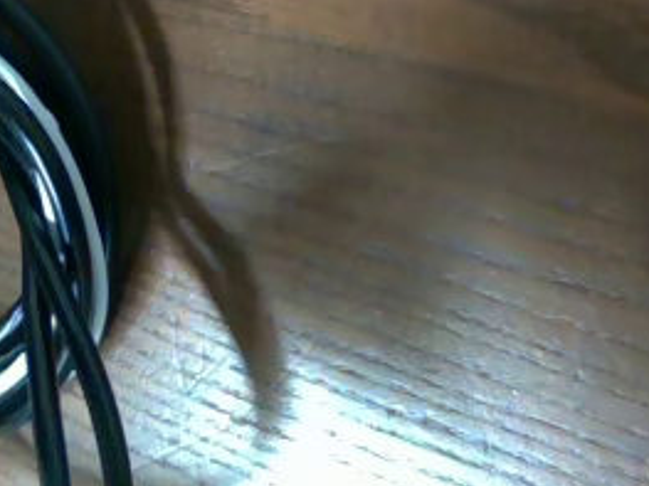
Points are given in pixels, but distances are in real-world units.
The point at <475, 413> lies at a distance from the point at <193, 67> of about 7.3 centimeters.
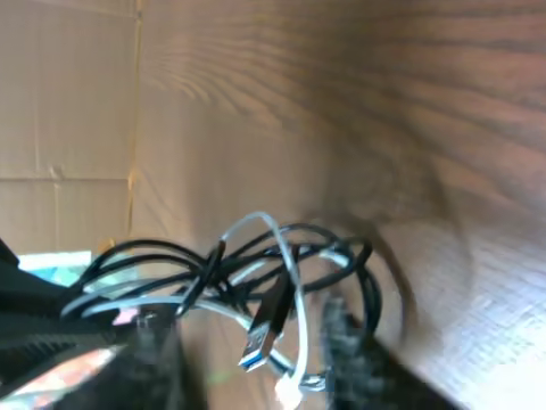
The point at <474, 350> lies at a distance from the point at <23, 362> of about 20.7 centimeters.
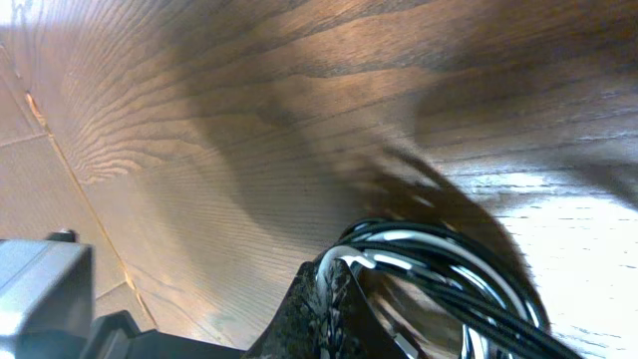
The point at <52, 203> lies at a distance from the point at <60, 305> of about 75.1 centimeters.
